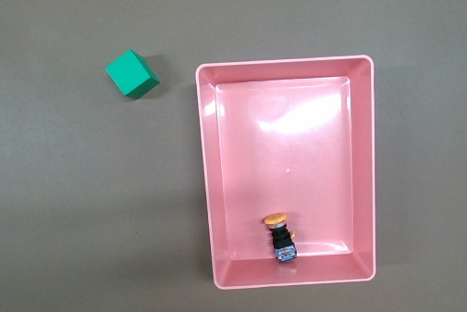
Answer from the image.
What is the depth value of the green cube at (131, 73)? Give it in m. 0.523 meters
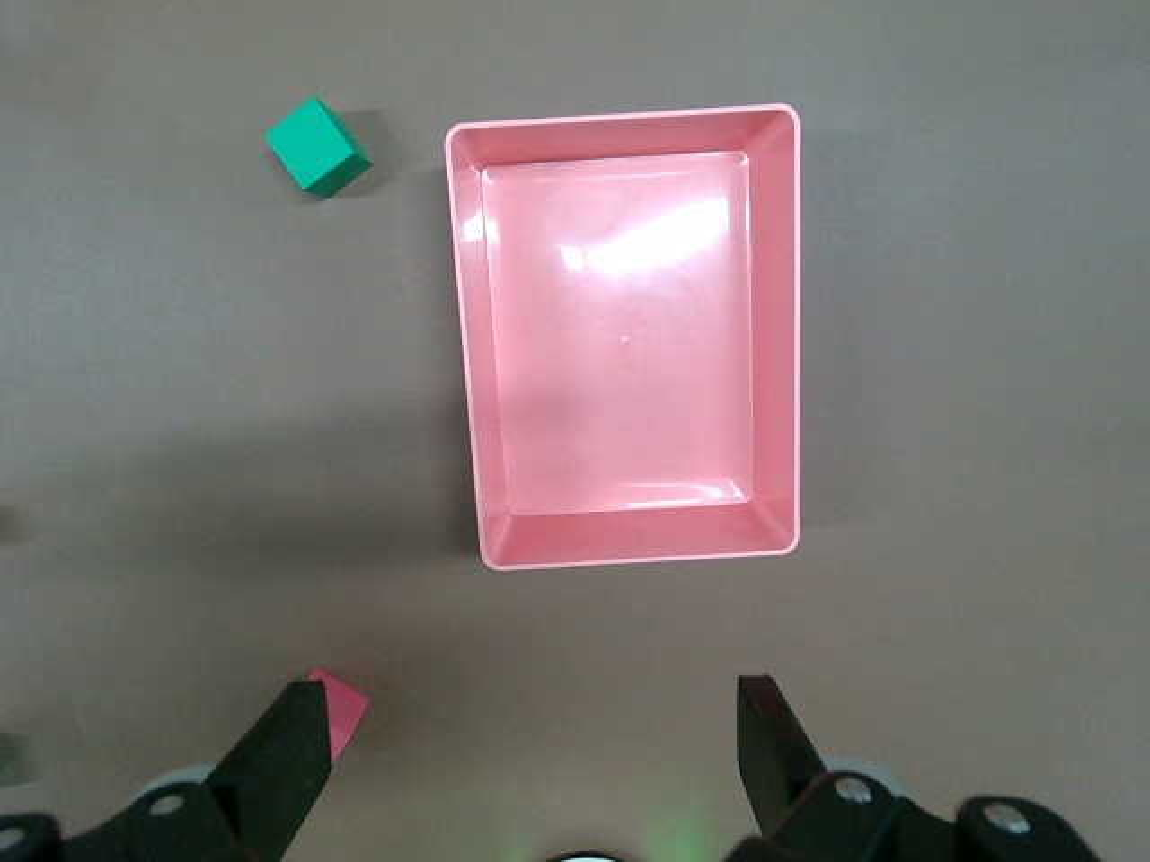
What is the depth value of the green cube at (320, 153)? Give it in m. 0.514 meters
